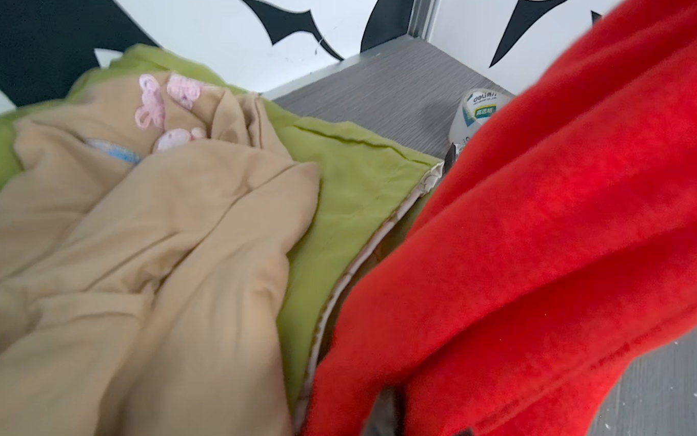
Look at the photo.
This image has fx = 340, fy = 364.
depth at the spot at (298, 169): 0.214 metres
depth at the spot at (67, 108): 0.251 metres
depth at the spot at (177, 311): 0.151 metres
